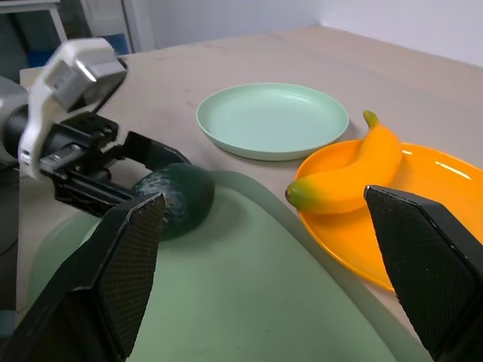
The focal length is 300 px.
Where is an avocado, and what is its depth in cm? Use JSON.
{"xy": [186, 185], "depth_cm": 22.5}
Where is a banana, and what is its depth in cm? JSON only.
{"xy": [334, 191], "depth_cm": 23.7}
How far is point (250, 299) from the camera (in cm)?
20.2
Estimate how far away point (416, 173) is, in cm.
29.8
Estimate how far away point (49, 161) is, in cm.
19.3
